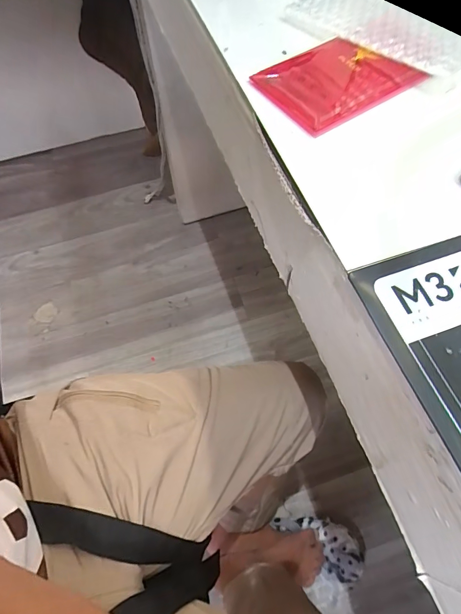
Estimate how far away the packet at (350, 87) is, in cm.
30.6
